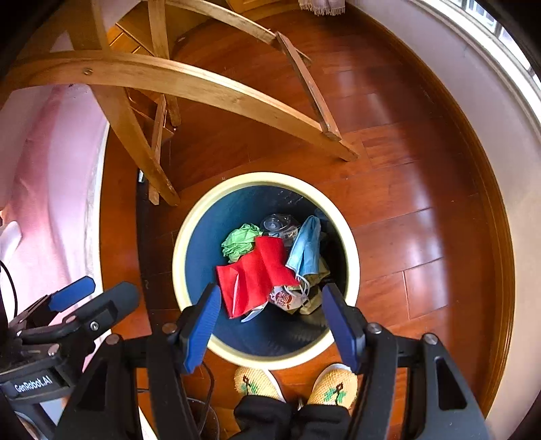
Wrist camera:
Tell me the distance between the camera and the bin @ (x=350, y=261). Say it as you would aloud.
=> Twenty centimetres.
Let me know the depth of point (x=247, y=241). Say it as you would aloud.
=> Thirty-two centimetres.
What's the depth of point (x=380, y=285) in this frame? Say it as you would aloud.
=> Forty centimetres.
Kindly provide the distance between point (x=193, y=227) and the bin @ (x=350, y=261). Say it as you would aloud.
=> Twenty centimetres.
Find the real distance, not the image one, between point (x=270, y=233) and point (x=380, y=285). Say it as you would aloud.
=> Twenty-seven centimetres.
Where along the depth axis is point (x=166, y=137), counting from the camera? Say it as you would aloud.
=> Sixty-two centimetres.
Tell me how far into the scene point (x=193, y=227) sits, measured from the camera. Say it as you would aloud.
=> Twenty-seven centimetres.
What's the camera's distance to point (x=187, y=321)? Say it as you would aloud.
=> Eight centimetres.
